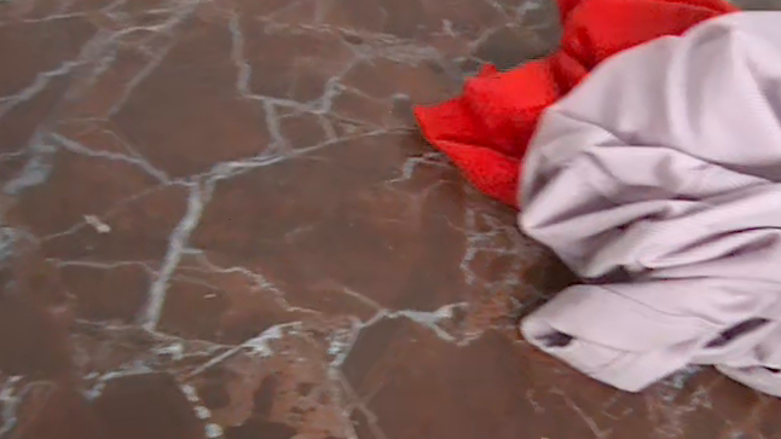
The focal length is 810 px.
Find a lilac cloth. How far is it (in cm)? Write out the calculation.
Pixel: (728, 184)
Endpoints: (734, 15), (738, 379)
Apparent span = sqrt((738 - 734)^2 + (379 - 15)^2) = 364 px
Real span: about 17.6 cm
Distance from the camera = focal length * real span / apparent span = 810 * 17.6 / 364 = 39.2 cm
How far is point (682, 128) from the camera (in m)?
0.387
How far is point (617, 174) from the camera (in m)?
0.388
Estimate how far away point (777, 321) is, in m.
0.409
